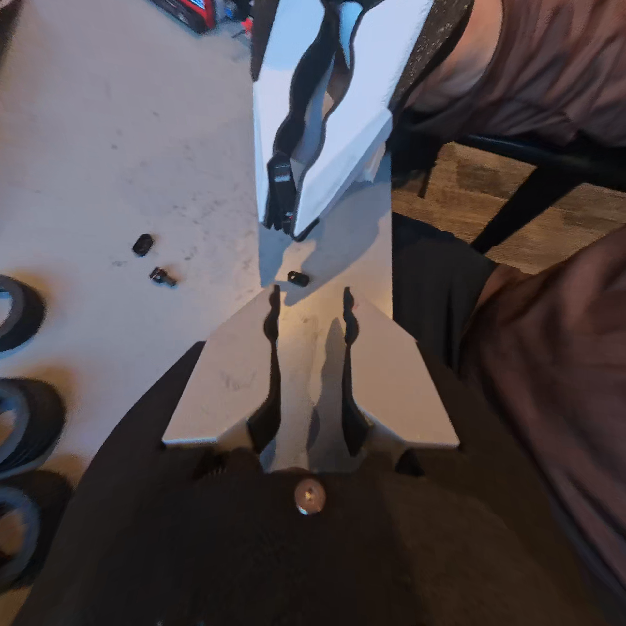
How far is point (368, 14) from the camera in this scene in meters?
0.106

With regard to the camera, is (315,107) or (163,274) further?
(163,274)

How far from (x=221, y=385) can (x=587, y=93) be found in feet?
1.068

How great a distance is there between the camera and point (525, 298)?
25.0 centimetres

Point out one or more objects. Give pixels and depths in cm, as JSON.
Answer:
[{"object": "small black connector", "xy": [298, 277], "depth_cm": 17.9}]

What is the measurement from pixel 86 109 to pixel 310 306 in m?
0.222

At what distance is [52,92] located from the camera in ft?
0.635

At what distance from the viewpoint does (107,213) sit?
0.577ft

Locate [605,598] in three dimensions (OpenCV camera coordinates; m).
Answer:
(0.183, 0.178, 0.164)

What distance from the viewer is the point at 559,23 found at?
0.166 metres

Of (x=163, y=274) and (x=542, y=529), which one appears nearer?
(x=542, y=529)

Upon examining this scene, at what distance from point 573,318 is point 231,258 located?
262mm

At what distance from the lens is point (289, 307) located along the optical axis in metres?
0.178

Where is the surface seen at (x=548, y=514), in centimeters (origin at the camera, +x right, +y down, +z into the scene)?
(4.6, 3.9, 5.1)

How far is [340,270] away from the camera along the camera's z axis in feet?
0.630

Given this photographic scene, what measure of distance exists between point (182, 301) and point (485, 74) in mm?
237

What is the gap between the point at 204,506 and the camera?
48 millimetres
